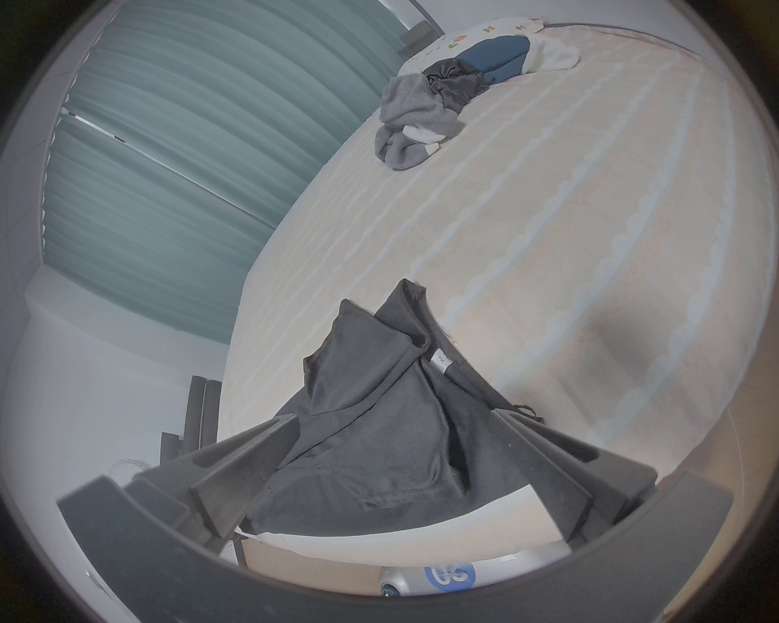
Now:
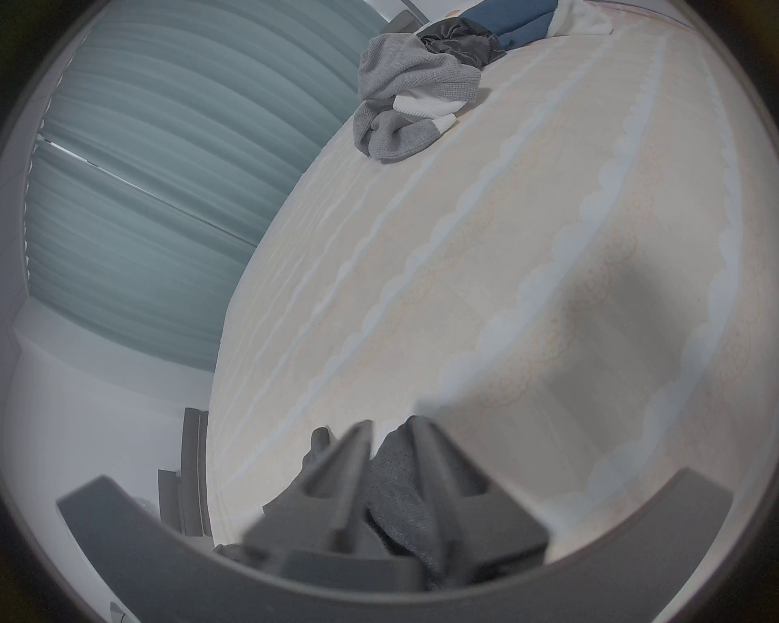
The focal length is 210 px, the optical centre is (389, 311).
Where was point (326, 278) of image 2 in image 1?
[354, 238]
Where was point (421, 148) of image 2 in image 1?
[417, 164]
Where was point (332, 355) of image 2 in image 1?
[358, 275]
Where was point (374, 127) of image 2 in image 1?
[389, 143]
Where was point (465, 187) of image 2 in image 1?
[434, 190]
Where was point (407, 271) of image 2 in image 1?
[401, 230]
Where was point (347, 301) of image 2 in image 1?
[368, 248]
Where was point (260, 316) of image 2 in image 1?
[294, 272]
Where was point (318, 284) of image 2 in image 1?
[348, 242]
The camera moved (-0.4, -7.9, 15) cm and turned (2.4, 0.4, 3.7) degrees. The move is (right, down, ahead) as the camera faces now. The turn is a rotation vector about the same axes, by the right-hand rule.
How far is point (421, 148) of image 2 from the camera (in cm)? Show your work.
Same point in image 1: (417, 164)
Lens distortion: too large to triangulate
Depth by eye ≈ 19.3 cm
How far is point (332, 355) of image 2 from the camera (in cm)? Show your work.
Same point in image 1: (358, 275)
Lens distortion: small
Without the rotation = (358, 275) rotated by (-2.4, -0.4, -3.7) degrees = (355, 286)
Shift in y = 286 - 355 = -69 px
Pixels from centre = 286 - 311 = -25 px
Depth = (focal length · move down - pixels from centre · move ahead) / shift = (210 · (-7.9) - (-25) · 15) / (-69) = (-1659 - (-375)) / (-69) = -1284 / (-69) = 18.6 cm
